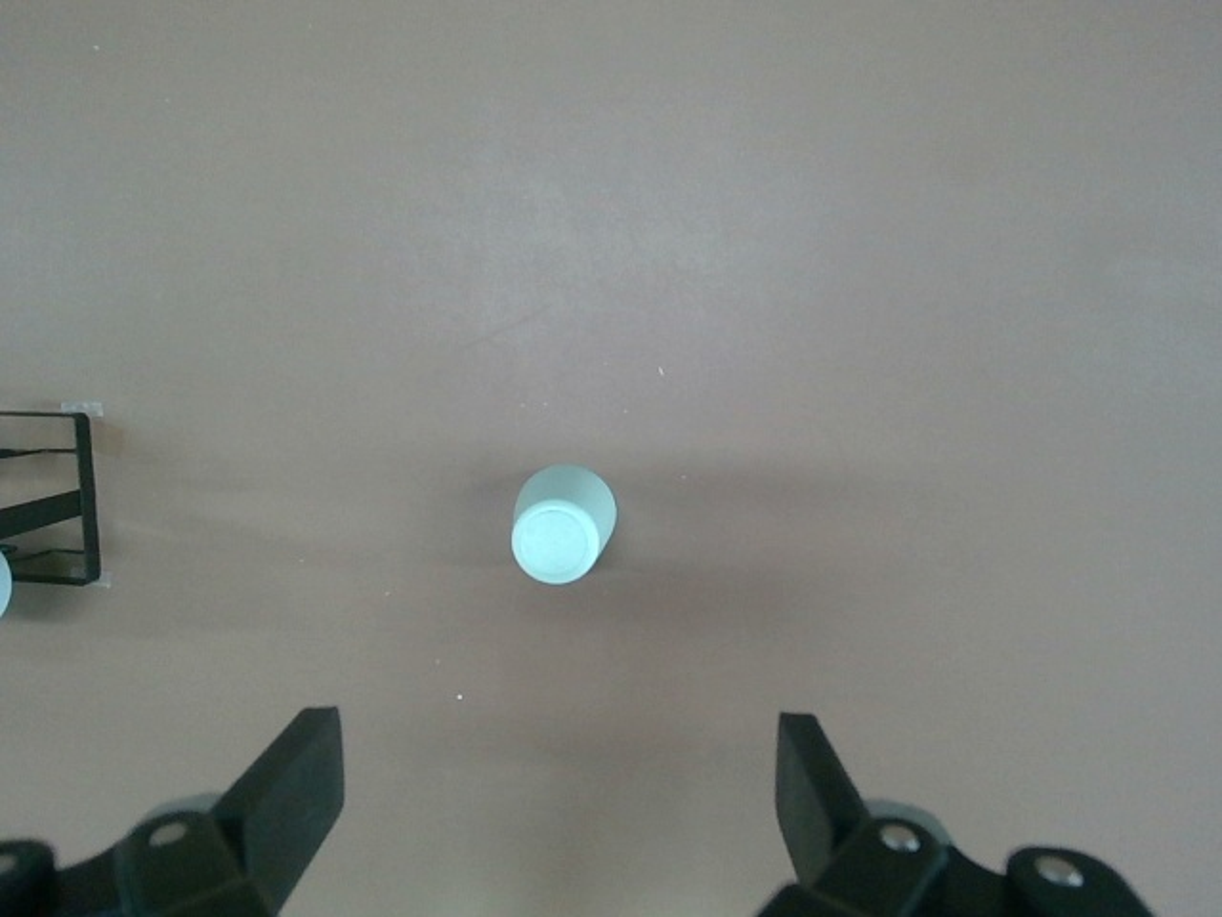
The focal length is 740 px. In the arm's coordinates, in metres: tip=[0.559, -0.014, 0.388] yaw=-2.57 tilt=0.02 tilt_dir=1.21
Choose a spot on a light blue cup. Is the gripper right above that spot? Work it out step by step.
Light blue cup: pixel (566, 505)
Where the gripper would land: (606, 472)
Offset right in the picture: about -0.023 m
Offset up in the picture: about -0.009 m
Picture right, in the arm's axes = (cos(yaw), sin(yaw)) = (cos(-2.57), sin(-2.57)) = (-0.841, -0.541)
Picture up, in the arm's axes = (-sin(yaw), cos(yaw)) = (0.541, -0.841)
Move = offset right * picture right + offset up * picture up = -0.023 * (-0.841, -0.541) + (-0.009) * (0.541, -0.841) = (0.014, 0.020) m
New position = tip + move = (0.559, -0.014) + (0.014, 0.020) = (0.573, 0.006) m
Length of the move = sqrt(0.014^2 + 0.020^2) = 0.024 m
Lined up (within 0.02 m)? 0.024 >= 0.02, so no
